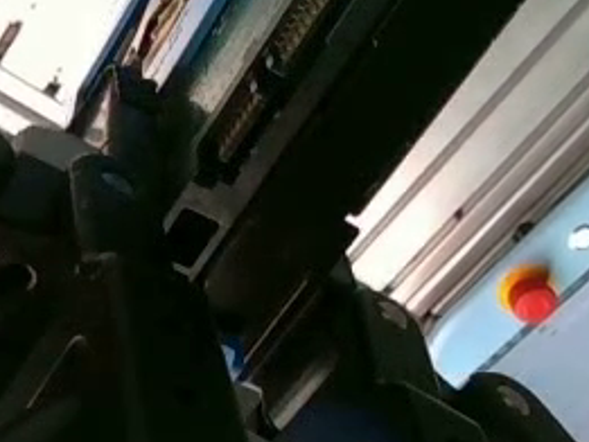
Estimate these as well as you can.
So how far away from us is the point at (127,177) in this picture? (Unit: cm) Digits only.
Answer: 12.0
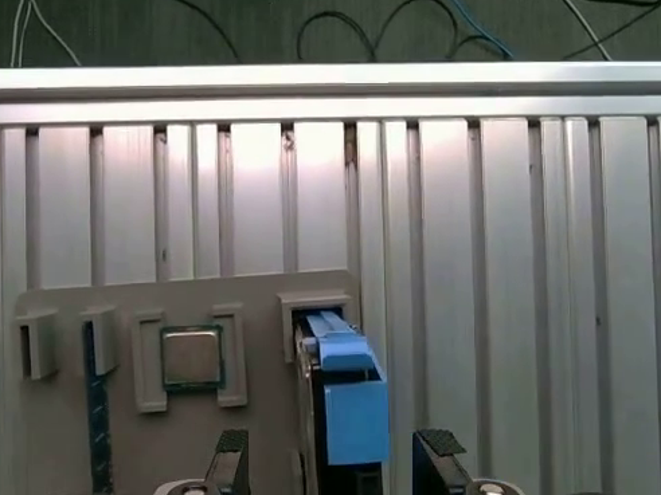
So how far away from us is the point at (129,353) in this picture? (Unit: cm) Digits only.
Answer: 31.3
